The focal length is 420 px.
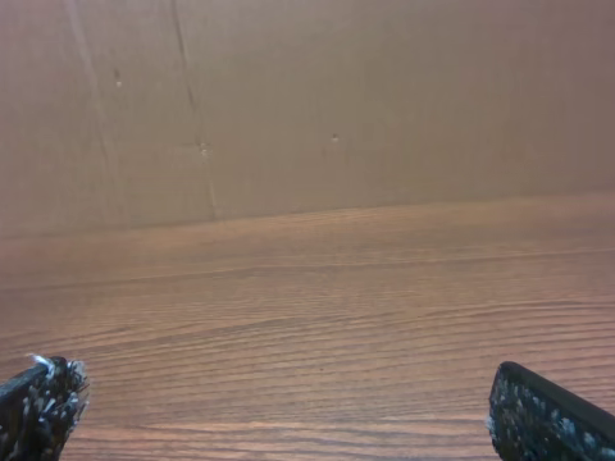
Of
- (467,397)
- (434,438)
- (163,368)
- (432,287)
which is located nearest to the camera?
(434,438)

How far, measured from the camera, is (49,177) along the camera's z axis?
0.621m

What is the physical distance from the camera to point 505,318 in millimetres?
377

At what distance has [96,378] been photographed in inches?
14.00

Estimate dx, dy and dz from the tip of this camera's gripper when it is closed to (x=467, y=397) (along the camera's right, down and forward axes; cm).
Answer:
(11.9, 8.6, 20.9)

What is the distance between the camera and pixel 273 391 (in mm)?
326

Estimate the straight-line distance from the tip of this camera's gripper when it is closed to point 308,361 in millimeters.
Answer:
268

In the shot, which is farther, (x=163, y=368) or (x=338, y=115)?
(x=338, y=115)

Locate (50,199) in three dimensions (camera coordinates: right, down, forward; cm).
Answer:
(-40.5, -5.0, 63.7)

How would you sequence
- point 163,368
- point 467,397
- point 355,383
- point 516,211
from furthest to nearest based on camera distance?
point 516,211 > point 163,368 > point 355,383 > point 467,397

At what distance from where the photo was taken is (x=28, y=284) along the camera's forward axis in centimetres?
51.7

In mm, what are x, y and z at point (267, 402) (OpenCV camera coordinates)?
(-31, 131, 316)

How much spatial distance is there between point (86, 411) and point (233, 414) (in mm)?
122

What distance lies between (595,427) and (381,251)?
44.1cm

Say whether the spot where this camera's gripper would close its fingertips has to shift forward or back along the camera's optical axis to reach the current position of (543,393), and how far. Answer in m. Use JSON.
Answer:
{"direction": "back", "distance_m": 0.017}

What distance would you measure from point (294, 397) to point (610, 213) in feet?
1.550

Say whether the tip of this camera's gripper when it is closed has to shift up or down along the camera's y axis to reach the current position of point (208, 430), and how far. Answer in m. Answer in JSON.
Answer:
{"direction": "down", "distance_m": 0.111}

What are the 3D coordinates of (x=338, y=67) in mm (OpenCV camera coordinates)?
(41, -213, 543)

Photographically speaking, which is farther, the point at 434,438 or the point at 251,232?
the point at 251,232

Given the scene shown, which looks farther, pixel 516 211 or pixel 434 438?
pixel 516 211

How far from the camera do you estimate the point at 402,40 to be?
1.731ft

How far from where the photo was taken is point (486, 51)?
53.0 centimetres

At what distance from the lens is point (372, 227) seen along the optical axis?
0.564m

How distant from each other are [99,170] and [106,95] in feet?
0.378

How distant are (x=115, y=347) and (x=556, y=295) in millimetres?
421

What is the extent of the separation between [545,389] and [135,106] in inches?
23.87

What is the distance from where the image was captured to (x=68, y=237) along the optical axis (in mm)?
639
